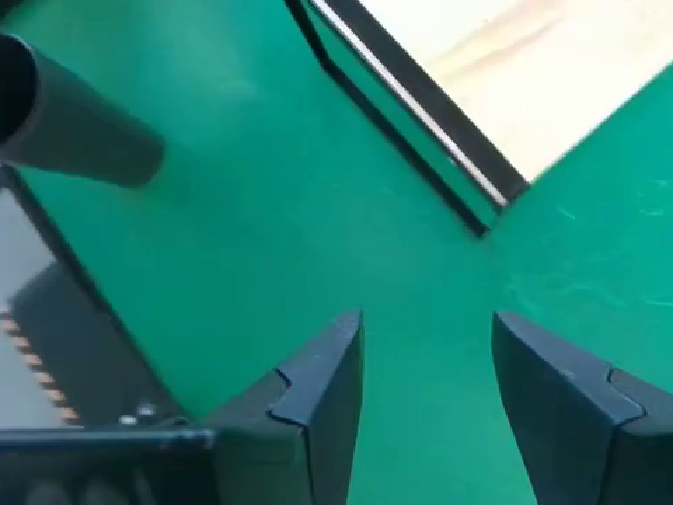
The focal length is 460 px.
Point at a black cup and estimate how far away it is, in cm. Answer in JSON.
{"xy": [31, 119], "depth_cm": 26.8}
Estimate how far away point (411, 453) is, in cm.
35.0
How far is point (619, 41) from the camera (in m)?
0.205
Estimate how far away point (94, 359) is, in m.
0.393
